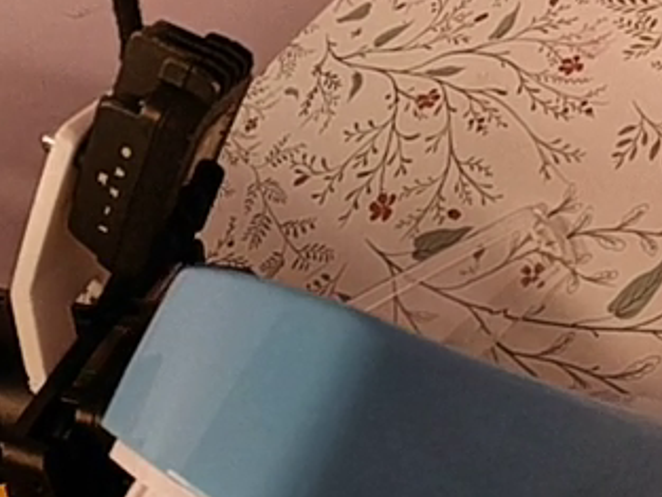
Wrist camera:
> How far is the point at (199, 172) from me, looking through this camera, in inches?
6.5in
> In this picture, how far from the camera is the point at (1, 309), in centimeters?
20.3cm
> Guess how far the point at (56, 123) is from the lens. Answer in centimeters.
59.1cm
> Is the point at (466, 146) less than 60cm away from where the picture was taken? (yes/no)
yes
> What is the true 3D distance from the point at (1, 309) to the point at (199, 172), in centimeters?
8.7cm
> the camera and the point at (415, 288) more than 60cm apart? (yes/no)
no
